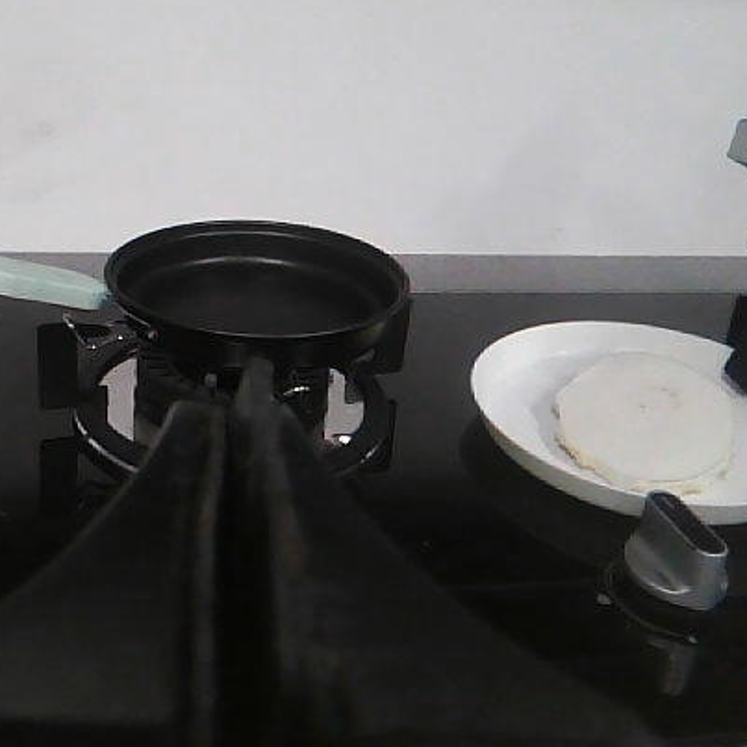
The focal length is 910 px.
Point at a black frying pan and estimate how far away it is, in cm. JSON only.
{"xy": [221, 291], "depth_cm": 54.0}
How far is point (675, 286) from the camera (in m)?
0.77
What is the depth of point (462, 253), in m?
0.82
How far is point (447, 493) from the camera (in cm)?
46.2
